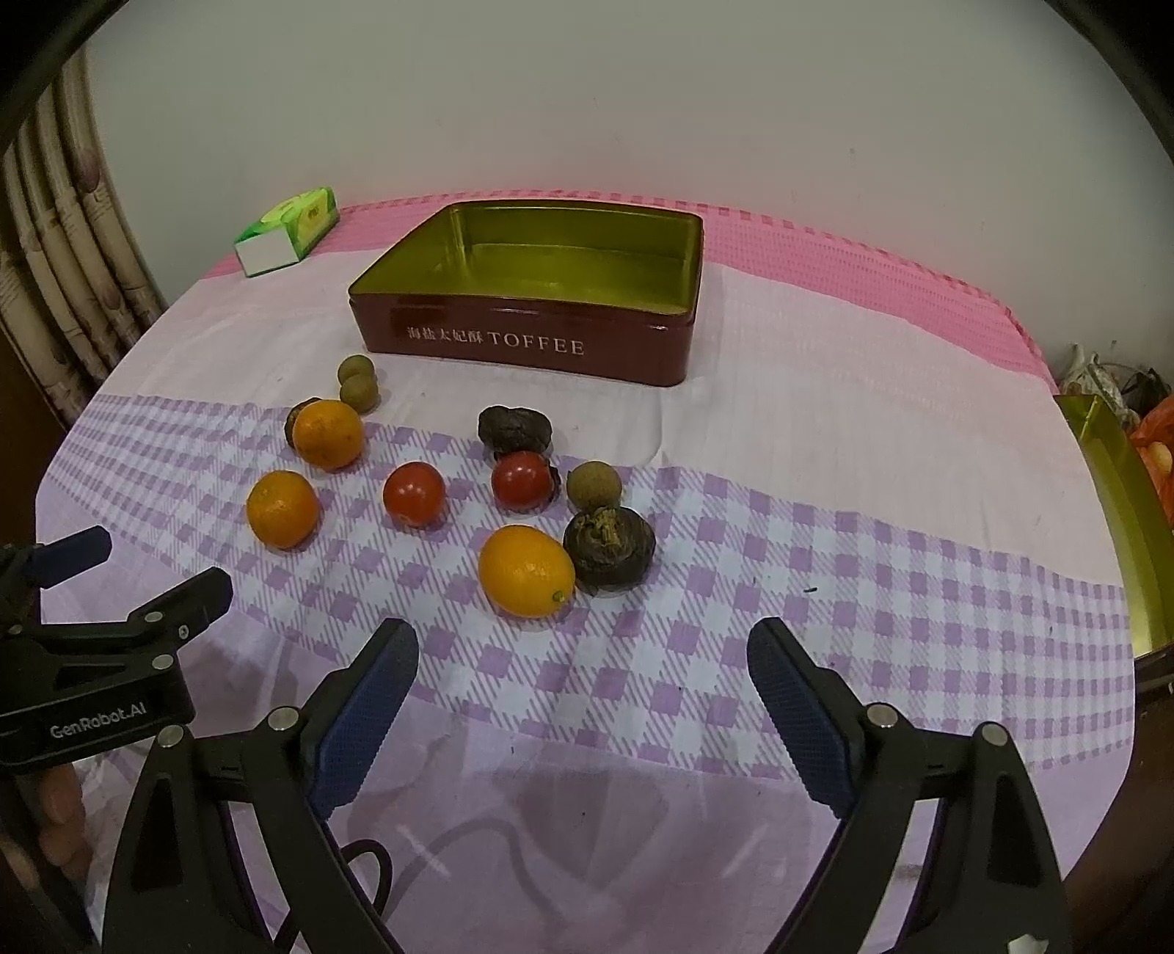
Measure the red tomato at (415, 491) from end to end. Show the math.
Physical size ≈ 3.1 cm
Edge pixels: (400, 522), (429, 464)
Size in the image = √((429 - 400)² + (522 - 464)²) = 65 px
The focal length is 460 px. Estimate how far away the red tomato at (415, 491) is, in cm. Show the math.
Distance from the camera = focal length × physical size / size in the image = 460 × 3.1 / 65 = 21.9 cm
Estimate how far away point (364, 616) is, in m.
0.186
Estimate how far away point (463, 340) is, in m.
0.269
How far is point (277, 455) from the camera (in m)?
0.242
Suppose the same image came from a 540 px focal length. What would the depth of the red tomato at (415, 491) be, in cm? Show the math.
Distance from the camera = focal length × physical size / size in the image = 540 × 3.1 / 65 = 25.8 cm
